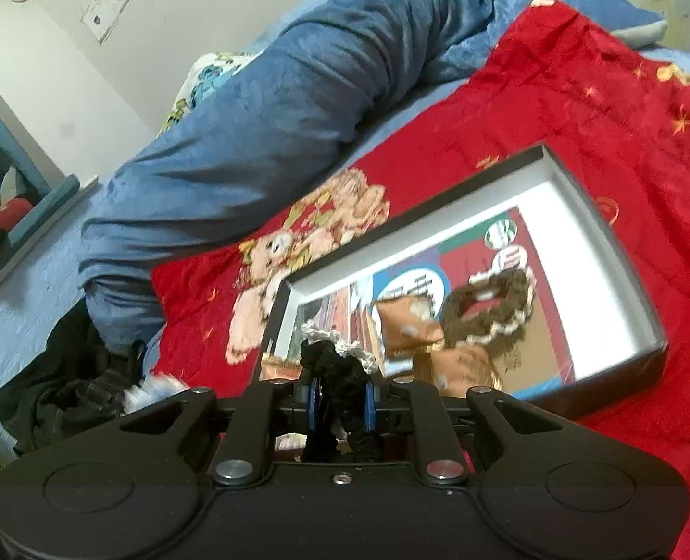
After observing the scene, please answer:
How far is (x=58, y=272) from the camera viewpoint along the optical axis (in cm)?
81.6

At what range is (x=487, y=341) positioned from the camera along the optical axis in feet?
0.675

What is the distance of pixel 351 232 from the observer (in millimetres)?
472

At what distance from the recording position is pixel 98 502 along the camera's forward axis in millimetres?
39

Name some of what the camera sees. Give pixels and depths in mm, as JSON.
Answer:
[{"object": "brown scrunchie", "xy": [487, 306], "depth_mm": 231}, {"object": "rolled blue duvet", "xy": [323, 76], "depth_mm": 583}]

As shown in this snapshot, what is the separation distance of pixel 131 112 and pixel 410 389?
1.661 metres

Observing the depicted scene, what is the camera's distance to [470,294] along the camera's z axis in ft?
0.817

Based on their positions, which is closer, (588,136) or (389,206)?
(588,136)

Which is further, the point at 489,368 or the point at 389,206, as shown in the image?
the point at 389,206

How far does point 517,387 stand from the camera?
0.192m

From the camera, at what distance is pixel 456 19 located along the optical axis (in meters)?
0.573

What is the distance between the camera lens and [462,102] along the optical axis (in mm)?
510

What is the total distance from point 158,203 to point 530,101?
2.249 ft

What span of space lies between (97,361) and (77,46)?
4.630 feet

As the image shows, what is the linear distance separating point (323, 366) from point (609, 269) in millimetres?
201

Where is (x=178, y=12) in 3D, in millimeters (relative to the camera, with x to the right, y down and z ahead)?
(-604, -978, 927)

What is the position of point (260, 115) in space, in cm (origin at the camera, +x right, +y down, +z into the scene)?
(-15.5, -30.2, 60.0)
